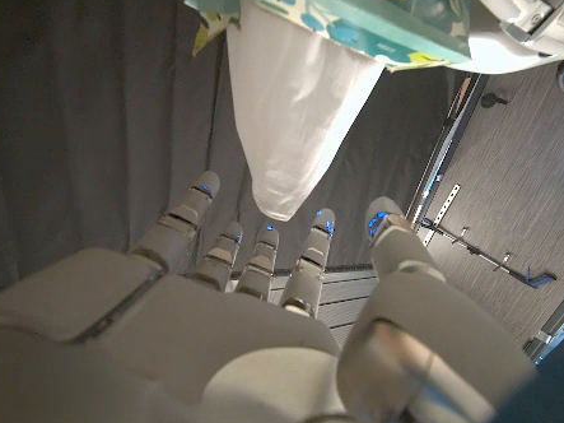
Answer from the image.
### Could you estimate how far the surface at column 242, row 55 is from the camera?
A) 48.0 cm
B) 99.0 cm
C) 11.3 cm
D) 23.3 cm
C)

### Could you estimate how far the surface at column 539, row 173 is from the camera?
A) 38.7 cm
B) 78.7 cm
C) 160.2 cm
C)

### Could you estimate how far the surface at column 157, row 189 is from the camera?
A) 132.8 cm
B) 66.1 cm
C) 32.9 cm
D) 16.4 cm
B)

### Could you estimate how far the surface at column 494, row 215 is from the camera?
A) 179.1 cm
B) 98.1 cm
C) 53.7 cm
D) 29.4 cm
A)

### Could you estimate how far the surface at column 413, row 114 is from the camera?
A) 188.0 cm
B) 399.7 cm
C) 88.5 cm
C)

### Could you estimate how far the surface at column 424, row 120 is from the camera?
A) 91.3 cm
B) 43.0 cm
A)

